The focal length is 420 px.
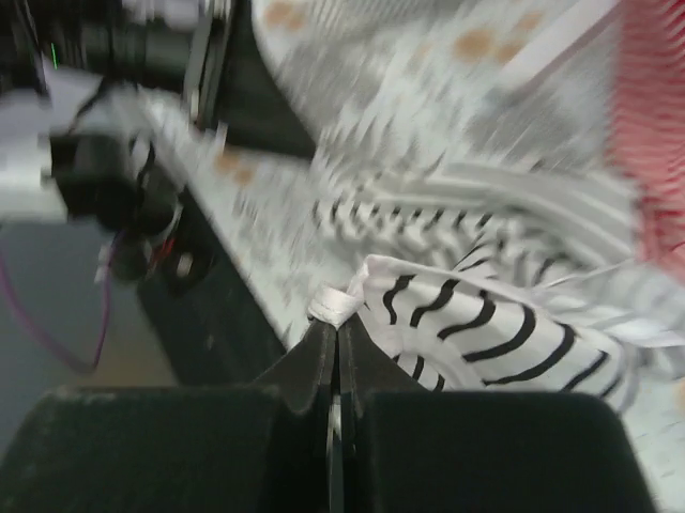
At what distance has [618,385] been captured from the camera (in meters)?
0.26

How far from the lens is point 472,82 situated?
0.39 meters

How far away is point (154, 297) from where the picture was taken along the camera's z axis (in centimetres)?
47.8

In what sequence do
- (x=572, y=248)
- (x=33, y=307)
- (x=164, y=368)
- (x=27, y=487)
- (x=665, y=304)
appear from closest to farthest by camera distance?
(x=27, y=487), (x=665, y=304), (x=572, y=248), (x=164, y=368), (x=33, y=307)

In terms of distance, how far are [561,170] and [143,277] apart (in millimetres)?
449

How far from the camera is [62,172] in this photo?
36.9cm

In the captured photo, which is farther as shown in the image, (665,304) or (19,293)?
(19,293)

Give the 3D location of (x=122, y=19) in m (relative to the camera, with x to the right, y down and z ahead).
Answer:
(-0.143, -0.157, 0.269)

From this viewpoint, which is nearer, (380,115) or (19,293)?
(380,115)

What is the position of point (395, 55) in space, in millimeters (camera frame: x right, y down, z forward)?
(55, -215, 436)

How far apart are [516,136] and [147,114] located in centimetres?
47.9

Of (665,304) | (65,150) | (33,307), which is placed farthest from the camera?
(33,307)

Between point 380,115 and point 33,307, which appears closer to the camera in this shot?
point 380,115

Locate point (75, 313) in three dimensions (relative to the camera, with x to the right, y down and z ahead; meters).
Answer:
(-0.338, 0.066, 0.526)

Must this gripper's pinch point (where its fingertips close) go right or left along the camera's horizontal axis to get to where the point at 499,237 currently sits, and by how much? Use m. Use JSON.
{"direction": "right", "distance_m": 0.119}

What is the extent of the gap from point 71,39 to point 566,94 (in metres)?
0.38

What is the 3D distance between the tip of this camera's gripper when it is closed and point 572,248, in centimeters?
21.8

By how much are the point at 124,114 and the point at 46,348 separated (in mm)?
333

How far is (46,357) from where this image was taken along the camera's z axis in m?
0.53

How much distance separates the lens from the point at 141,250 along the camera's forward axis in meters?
0.50

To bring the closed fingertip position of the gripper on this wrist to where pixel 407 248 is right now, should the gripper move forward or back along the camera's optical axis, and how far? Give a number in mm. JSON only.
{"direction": "forward", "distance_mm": 204}

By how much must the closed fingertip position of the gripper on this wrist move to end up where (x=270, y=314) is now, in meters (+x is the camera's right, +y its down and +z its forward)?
(-0.069, 0.033, 0.261)

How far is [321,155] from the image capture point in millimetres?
438

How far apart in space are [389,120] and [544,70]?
14.3 cm

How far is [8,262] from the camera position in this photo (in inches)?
24.21

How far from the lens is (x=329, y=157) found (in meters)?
0.43
